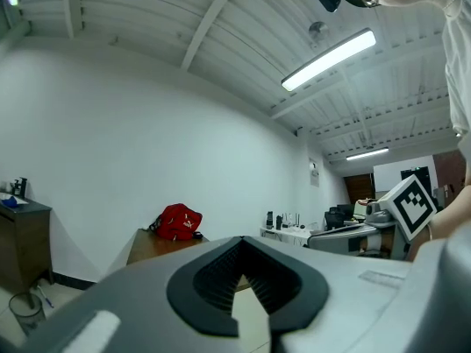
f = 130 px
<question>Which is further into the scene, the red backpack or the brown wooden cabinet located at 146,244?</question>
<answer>The red backpack</answer>
